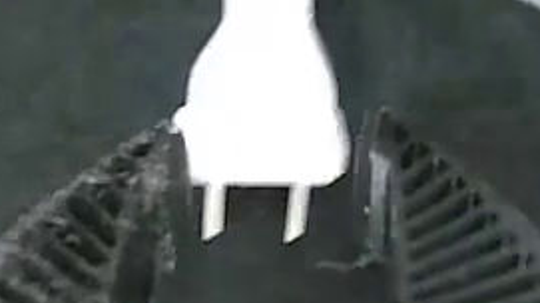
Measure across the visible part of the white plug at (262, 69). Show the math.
Real span ≈ 1.9 cm
Edge pixels: (191, 79), (327, 61)
Span in pixels = √((327 - 191)² + (79 - 61)²) = 137 px
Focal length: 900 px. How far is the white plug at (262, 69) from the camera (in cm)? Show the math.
Depth = focal length · real span / span in pixels = 900 · 1.9 / 137 = 12.5 cm
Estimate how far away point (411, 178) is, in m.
0.12
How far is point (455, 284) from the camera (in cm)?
9.7
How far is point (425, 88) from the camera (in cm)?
14.3
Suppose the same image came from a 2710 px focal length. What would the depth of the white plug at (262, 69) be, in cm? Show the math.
Depth = focal length · real span / span in pixels = 2710 · 1.9 / 137 = 37.6 cm
